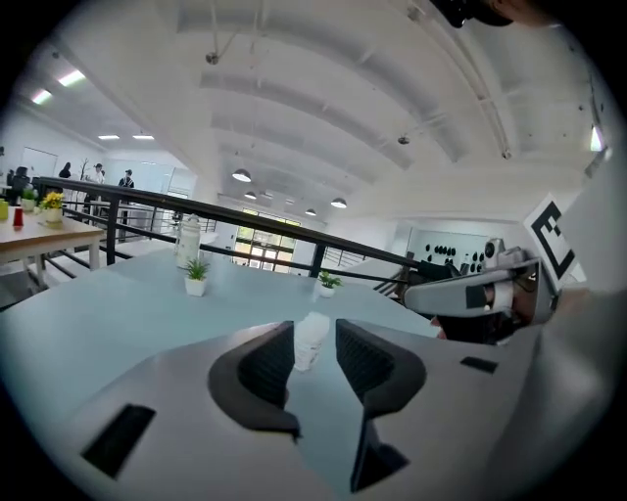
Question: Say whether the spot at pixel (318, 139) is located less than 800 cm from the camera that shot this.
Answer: yes

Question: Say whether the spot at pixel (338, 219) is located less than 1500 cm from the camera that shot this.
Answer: yes

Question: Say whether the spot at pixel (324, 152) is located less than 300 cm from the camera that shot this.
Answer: no

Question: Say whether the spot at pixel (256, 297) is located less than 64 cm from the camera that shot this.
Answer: yes

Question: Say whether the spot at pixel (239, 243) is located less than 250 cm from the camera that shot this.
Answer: no

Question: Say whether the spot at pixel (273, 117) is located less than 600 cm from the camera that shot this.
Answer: yes

